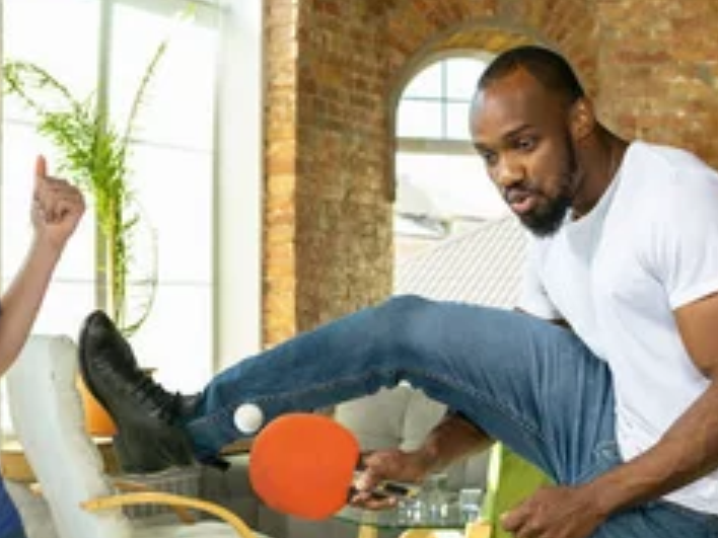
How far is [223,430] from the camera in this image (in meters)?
2.90

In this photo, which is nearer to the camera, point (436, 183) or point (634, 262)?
point (634, 262)

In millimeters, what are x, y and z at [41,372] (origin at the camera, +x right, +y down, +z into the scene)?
(-1068, 354, 6105)

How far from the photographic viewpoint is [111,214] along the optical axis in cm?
788

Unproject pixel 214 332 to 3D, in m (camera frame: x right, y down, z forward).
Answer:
(-0.75, 0.34, 9.37)

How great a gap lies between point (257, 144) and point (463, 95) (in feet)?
6.24

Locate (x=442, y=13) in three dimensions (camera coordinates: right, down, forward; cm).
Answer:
(48, -146, 1012)

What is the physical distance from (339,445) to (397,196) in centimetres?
749

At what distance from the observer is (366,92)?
32.0 ft

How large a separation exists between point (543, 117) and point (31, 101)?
209 inches

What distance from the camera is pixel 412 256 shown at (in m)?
12.2

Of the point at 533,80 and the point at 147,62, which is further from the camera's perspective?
the point at 147,62

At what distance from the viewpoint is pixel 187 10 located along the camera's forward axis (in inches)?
357

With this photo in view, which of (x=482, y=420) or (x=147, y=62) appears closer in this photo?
(x=482, y=420)

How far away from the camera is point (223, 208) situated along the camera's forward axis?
9333 millimetres

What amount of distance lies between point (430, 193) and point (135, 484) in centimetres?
482

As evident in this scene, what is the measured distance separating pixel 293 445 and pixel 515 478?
1689 mm

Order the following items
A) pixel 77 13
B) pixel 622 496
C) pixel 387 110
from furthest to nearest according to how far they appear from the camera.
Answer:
1. pixel 387 110
2. pixel 77 13
3. pixel 622 496

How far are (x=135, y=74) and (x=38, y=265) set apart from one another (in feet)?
19.7

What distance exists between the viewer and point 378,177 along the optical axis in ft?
32.2

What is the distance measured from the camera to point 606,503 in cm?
260

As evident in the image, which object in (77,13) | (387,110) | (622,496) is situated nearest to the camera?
(622,496)

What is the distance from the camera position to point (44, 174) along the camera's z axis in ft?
9.50
